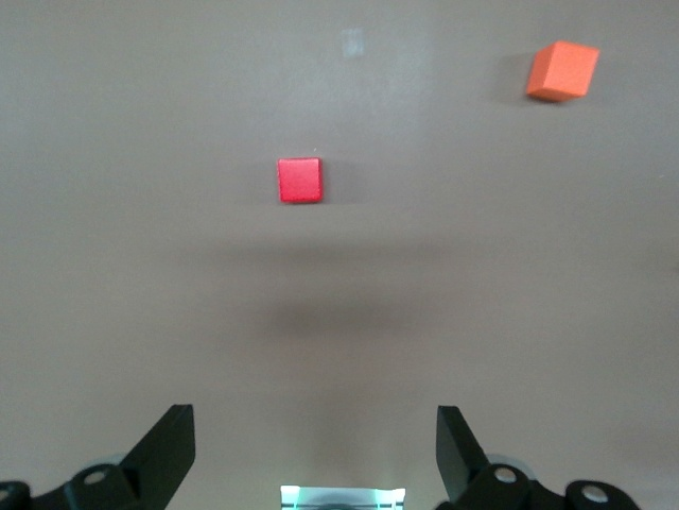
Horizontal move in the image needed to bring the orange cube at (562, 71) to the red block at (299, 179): left.
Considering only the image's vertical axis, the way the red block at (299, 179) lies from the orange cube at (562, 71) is down.
